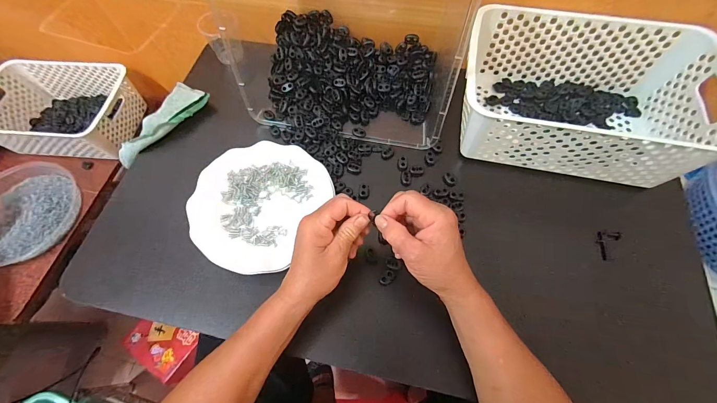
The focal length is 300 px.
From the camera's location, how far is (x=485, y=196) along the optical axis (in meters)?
0.626

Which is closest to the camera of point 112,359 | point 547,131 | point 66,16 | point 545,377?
point 545,377

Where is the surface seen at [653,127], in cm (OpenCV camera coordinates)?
(44.0, -11.1, 45.5)

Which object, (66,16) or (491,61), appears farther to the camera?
(66,16)

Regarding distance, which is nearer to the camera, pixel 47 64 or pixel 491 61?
pixel 491 61

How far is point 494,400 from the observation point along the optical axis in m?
0.282

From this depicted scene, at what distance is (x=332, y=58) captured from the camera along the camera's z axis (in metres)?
0.492

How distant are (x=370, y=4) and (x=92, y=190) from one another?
0.738 m

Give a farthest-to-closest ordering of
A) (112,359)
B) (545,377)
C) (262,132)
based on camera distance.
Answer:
(112,359), (262,132), (545,377)

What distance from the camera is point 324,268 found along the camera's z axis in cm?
28.4

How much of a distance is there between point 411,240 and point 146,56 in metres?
0.799

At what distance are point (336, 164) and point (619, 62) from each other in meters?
0.454

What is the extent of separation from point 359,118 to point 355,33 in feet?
0.523

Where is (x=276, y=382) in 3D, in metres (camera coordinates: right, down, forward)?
(-0.137, 0.302, 0.507)

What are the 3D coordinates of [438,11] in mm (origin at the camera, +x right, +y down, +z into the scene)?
(118, -281, 450)

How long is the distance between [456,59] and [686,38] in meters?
0.369

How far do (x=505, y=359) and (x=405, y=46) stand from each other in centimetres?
44.9

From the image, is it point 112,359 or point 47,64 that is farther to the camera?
point 112,359

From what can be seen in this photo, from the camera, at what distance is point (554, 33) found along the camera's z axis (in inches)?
17.58

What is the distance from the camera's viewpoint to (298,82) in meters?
0.482

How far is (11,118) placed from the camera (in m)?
0.752

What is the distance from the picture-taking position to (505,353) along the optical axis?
28.0 centimetres

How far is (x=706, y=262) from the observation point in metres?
0.472
